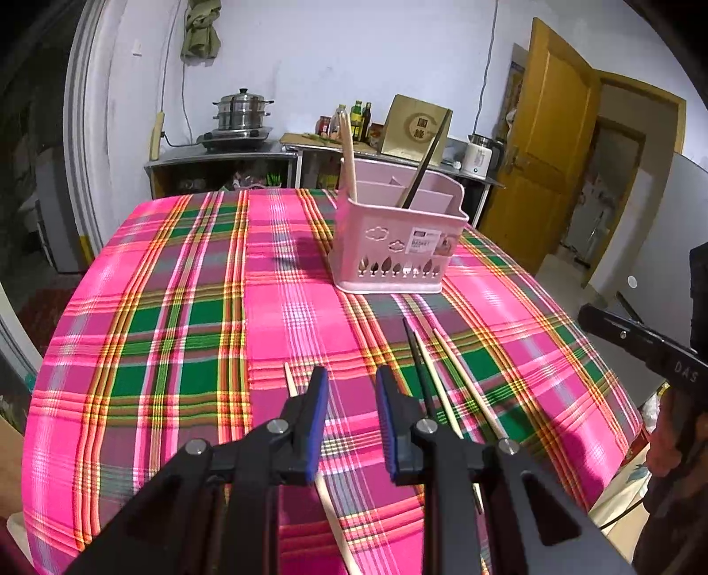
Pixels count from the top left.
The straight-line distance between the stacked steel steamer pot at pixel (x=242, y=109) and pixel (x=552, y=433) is 58.0 inches.
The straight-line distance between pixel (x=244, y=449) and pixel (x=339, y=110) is 65.7 inches.
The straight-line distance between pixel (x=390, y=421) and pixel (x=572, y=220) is 156.2 inches.
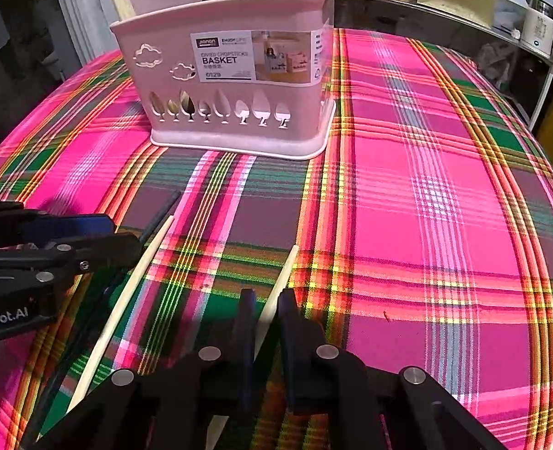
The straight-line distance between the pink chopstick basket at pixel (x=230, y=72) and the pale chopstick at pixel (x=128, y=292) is 5.5 inches.
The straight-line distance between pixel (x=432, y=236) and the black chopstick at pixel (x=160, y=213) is 6.4 inches.
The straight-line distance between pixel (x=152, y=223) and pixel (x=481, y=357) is 7.8 inches.
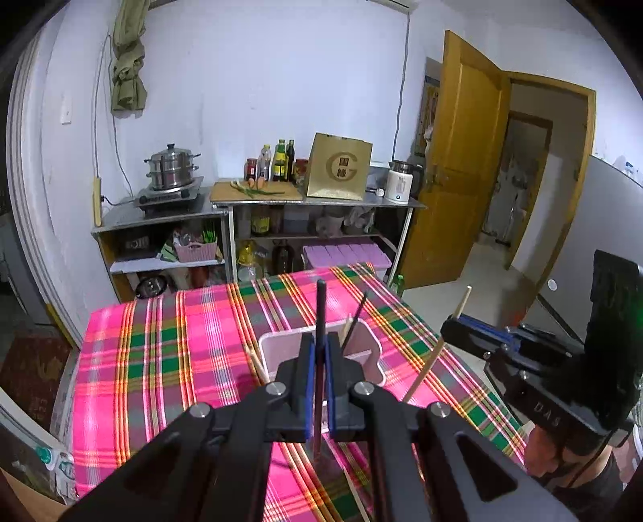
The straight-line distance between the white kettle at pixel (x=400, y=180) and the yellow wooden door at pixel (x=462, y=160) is 24.1 inches.
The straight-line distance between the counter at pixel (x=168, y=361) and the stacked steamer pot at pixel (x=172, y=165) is 39.3 inches.
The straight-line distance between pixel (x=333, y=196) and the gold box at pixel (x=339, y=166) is 6.4 inches.
